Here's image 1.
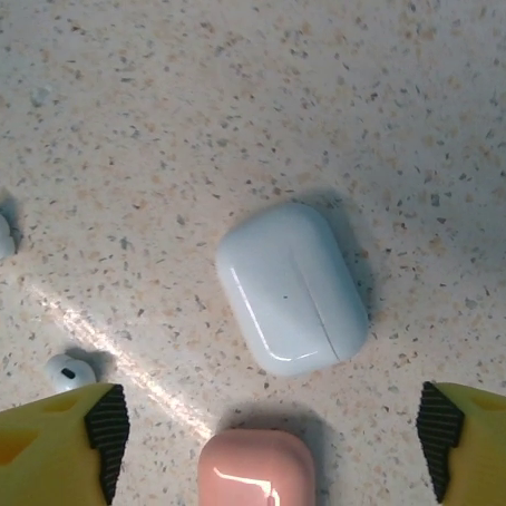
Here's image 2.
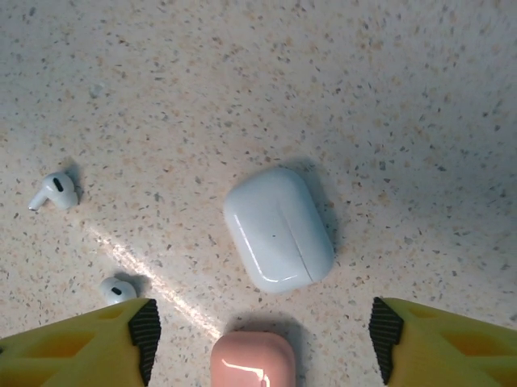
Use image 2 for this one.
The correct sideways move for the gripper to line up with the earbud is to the left.
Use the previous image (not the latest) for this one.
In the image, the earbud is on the left.
